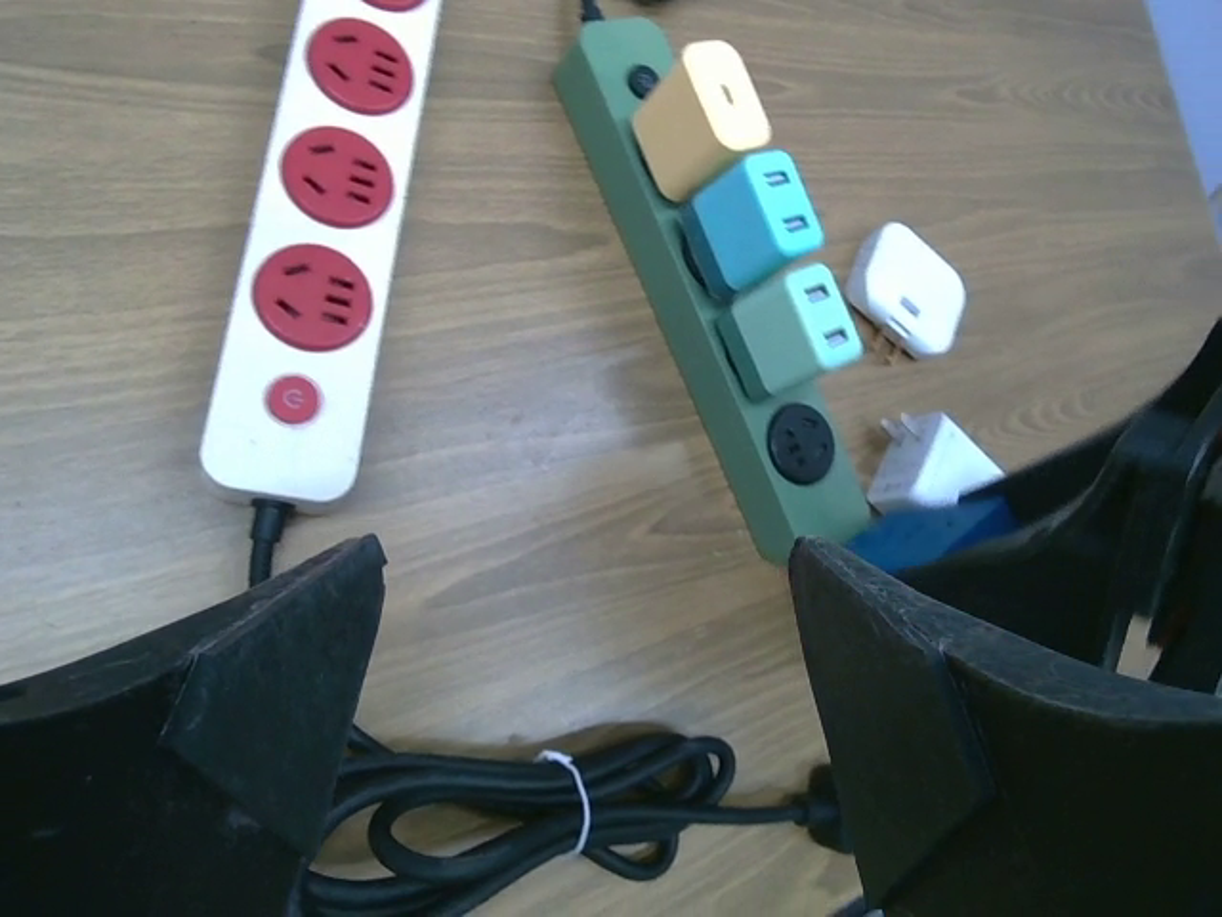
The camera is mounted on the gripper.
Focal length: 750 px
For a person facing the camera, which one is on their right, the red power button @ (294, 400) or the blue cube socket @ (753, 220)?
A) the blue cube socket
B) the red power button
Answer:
B
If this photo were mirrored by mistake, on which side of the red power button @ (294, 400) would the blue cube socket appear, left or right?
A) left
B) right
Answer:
A
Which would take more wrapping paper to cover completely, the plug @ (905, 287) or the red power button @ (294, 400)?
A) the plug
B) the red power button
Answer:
A
